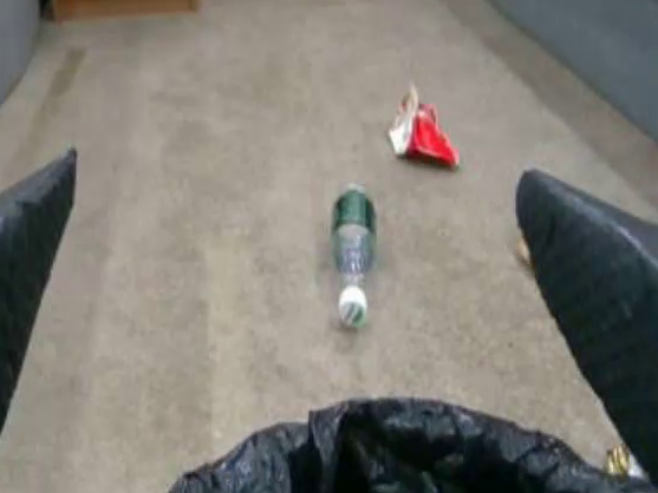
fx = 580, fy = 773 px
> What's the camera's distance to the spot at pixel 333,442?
The depth is 21.4 centimetres.
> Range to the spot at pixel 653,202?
91.1 centimetres, roughly.
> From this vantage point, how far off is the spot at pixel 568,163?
Close to 98.3 centimetres.
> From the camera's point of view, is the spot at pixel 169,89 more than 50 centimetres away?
yes
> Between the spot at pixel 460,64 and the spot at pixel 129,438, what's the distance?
roughly 97.5 centimetres
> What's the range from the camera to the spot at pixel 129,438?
About 56.4 centimetres.
